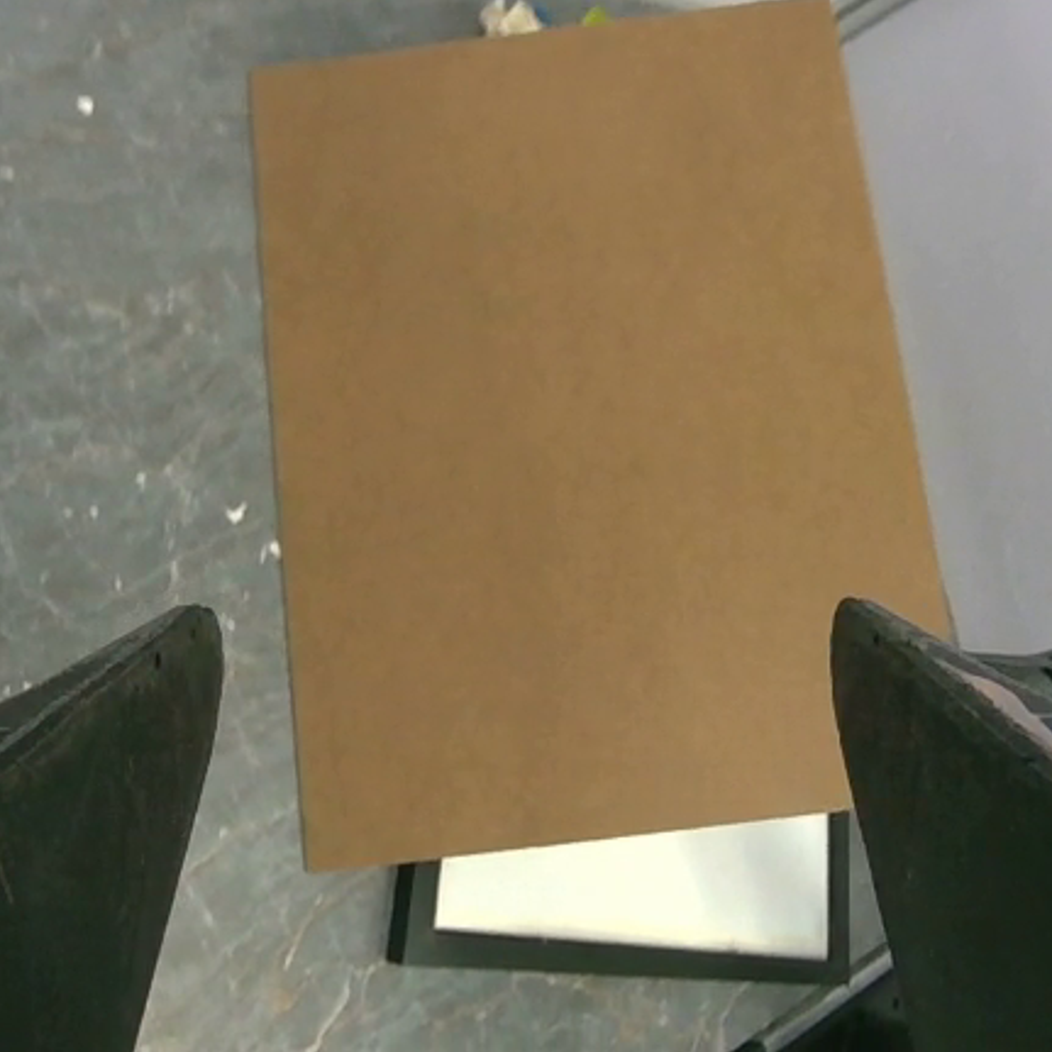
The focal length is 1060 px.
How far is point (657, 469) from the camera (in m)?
0.495
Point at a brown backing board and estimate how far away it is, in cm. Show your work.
Position in the image: (599, 460)
Edges: (276, 468), (904, 394)
Span in the image = √((904 - 276)² + (468 - 394)²) = 632 px
Actual span ≈ 29.6 cm
Distance from the camera = focal length × actual span / span in the image = 1060 × 29.6 / 632 = 49.6 cm
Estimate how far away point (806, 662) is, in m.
0.480
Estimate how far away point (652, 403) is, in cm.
49.8
